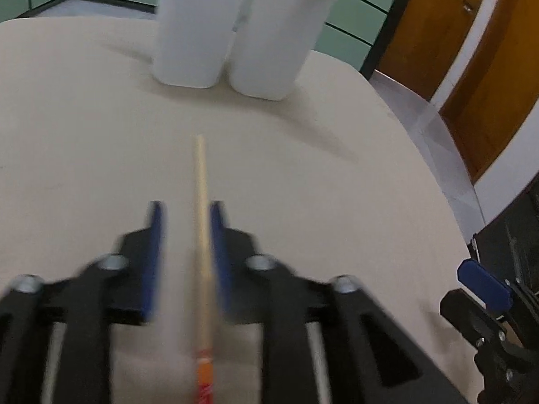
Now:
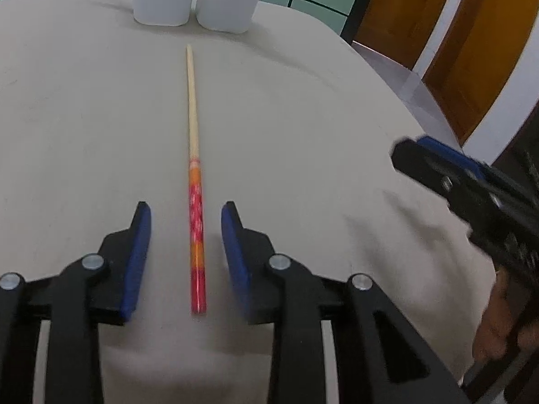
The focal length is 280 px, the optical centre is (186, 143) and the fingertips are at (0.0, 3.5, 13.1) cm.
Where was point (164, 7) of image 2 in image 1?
[190, 65]
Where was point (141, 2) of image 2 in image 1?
[164, 57]
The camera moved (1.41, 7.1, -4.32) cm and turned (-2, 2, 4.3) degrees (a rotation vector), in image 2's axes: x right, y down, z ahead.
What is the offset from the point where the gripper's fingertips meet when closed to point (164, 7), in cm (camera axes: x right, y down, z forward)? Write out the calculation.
Same point in image 1: (190, 65)
Lens distortion: too large to triangulate
Depth ≈ 27.7 cm
Right of the camera ≈ -2.4 cm
Down from the camera ≈ -14.7 cm
From the fingertips = (right, down, depth) − fingertips = (-2.4, -14.7, 27.7) − (0.0, 3.5, 13.1) = (-2.4, -18.2, 14.6) cm
Would the fingertips close on that exact spot? no
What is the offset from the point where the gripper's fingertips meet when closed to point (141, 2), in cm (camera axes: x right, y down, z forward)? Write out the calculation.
Same point in image 1: (164, 57)
Lens distortion: too large to triangulate
Depth ≈ 27.3 cm
Right of the camera ≈ -4.8 cm
Down from the camera ≈ -15.3 cm
From the fingertips = (right, down, depth) − fingertips = (-4.8, -15.3, 27.3) − (0.0, 3.5, 13.1) = (-4.8, -18.8, 14.2) cm
Would the fingertips close on that exact spot? no
